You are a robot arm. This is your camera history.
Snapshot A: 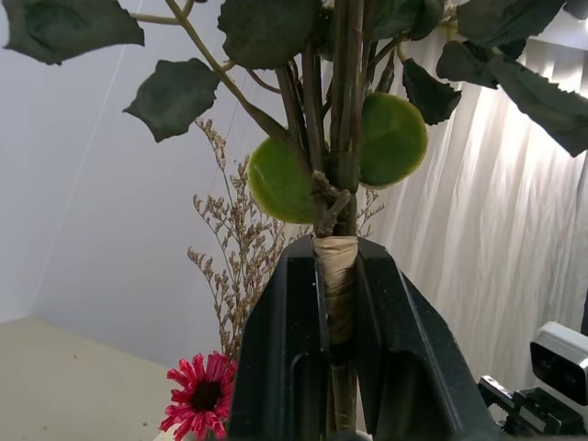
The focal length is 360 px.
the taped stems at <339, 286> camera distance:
81 millimeters
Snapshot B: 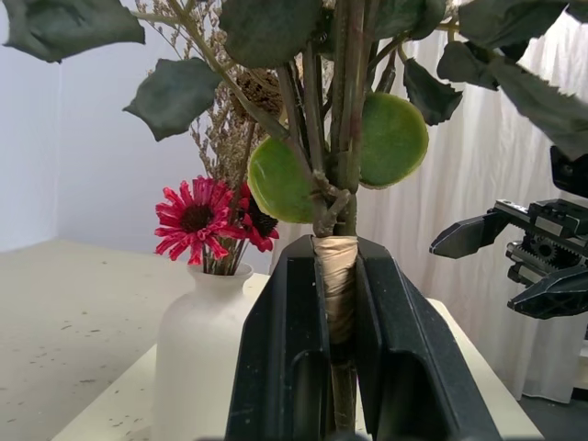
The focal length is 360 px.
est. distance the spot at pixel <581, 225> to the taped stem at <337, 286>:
236 millimeters
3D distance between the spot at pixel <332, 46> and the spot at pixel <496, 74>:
42 millimeters
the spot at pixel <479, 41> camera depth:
85 millimeters
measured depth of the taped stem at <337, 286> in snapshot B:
80 millimeters
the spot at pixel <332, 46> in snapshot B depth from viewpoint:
83 millimeters
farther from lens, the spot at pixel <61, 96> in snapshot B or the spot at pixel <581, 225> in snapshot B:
the spot at pixel <61, 96> in snapshot B
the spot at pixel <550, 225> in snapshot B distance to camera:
245 millimeters
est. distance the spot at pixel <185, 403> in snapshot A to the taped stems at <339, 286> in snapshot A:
200 millimeters
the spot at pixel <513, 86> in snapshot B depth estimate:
86 millimeters
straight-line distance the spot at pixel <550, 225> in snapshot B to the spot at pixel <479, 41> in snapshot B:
213 millimeters
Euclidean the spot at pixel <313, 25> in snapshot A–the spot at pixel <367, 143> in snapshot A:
30 millimeters
